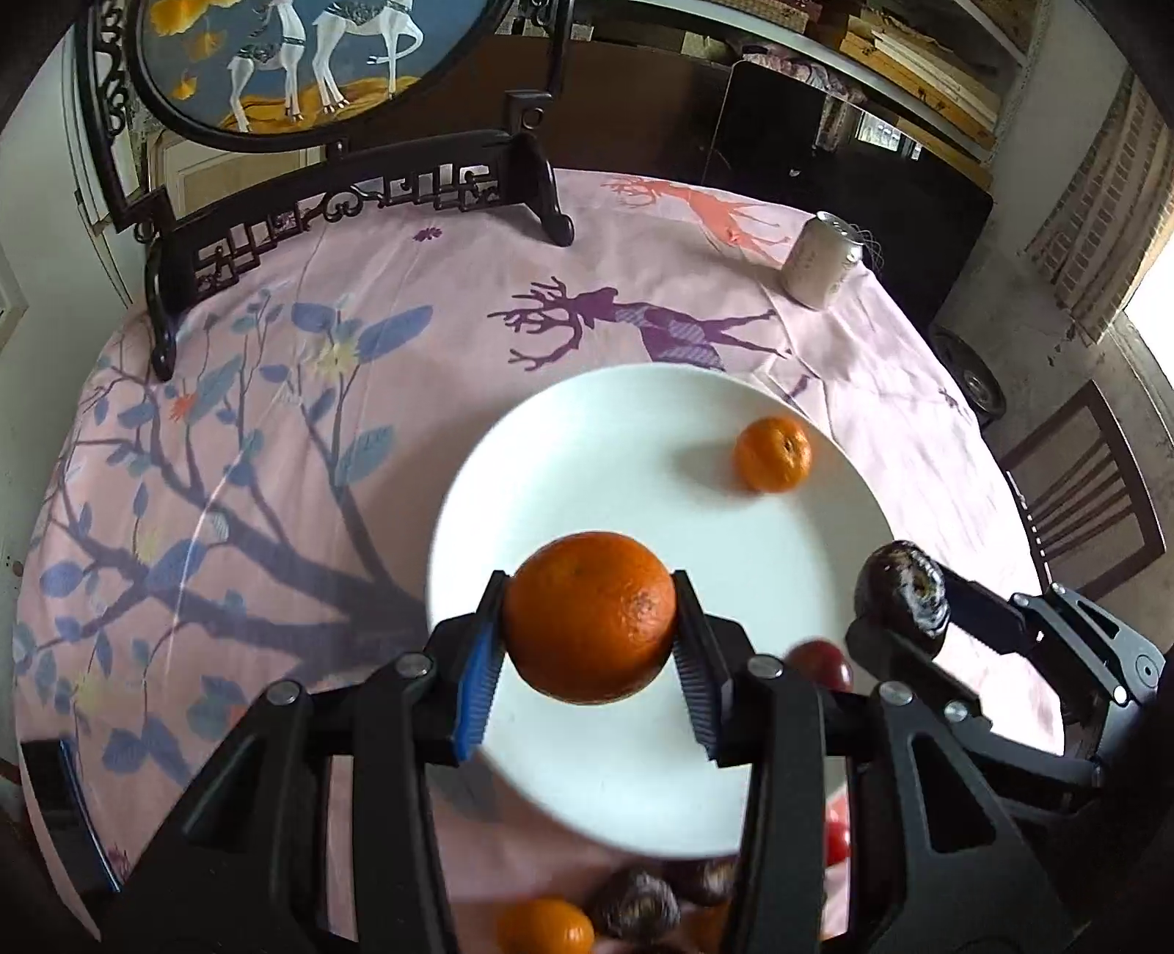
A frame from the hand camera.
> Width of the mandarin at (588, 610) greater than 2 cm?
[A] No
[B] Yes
[B] Yes
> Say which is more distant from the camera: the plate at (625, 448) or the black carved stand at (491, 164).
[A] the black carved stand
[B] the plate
[A] the black carved stand
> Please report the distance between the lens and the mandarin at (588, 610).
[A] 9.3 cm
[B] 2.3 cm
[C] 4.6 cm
[A] 9.3 cm
